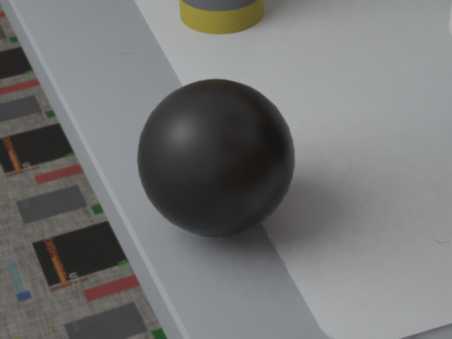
Query: Of the two, the surface at (x=218, y=126) and the surface at (x=63, y=251), which is closest to the camera?
Result: surface at (x=218, y=126)
Query: What is the direct line distance between the surface at (x=263, y=164) and the ball at (x=216, y=157) (mm)?
Result: 20
Query: Depth of the surface at (x=263, y=164) from the viewer (mm)?
Result: 389
Query: Is the surface at (x=232, y=191) nearer the camera than the surface at (x=130, y=136), or is it the reverse?
Result: surface at (x=232, y=191)
Query: In three-dimensional space, how far apart are the surface at (x=439, y=327) and the surface at (x=232, y=191) (mm)?
Result: 96
